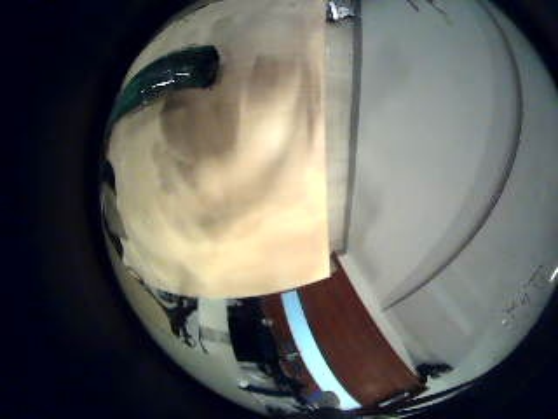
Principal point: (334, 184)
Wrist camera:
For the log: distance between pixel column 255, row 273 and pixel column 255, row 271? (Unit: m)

0.007 m

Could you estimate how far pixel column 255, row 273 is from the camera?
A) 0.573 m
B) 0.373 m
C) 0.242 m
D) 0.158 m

D

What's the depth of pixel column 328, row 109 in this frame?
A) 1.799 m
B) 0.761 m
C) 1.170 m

B

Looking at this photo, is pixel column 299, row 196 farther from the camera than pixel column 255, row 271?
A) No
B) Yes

A

